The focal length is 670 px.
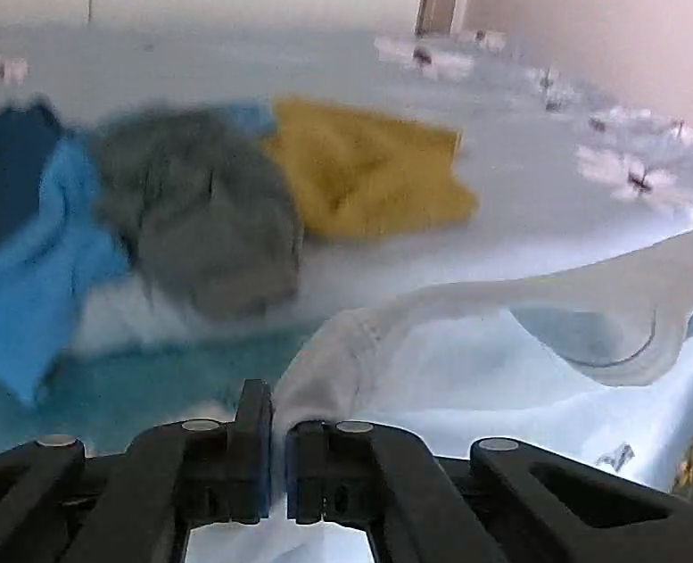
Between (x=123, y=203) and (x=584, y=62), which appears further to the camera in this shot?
(x=584, y=62)

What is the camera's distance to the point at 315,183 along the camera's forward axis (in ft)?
2.68

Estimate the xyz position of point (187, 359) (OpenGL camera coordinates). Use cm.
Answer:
(-15.7, -7.8, -64.9)

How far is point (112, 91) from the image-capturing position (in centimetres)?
109.7

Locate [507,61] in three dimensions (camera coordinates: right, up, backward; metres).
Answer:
(0.420, 0.555, -1.608)

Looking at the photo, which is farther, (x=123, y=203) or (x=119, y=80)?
(x=119, y=80)

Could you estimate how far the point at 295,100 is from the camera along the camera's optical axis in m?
1.04

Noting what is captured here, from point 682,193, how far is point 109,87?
40.01 inches

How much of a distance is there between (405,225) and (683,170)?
640 mm

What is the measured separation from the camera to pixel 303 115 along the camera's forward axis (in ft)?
3.29

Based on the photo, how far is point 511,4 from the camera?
3.19 m

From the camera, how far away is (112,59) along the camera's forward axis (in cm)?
121.6

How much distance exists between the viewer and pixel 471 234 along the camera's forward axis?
82.7 cm

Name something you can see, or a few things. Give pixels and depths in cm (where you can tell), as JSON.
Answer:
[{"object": "pale blue cotton T-shirt", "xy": [593, 395]}, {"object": "bed", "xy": [185, 67], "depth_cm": 122.1}]

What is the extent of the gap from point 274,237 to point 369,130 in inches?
16.73

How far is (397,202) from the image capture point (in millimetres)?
804

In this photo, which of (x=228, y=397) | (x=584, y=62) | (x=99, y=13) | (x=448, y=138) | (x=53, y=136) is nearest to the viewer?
(x=228, y=397)

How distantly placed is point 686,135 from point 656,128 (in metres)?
0.07
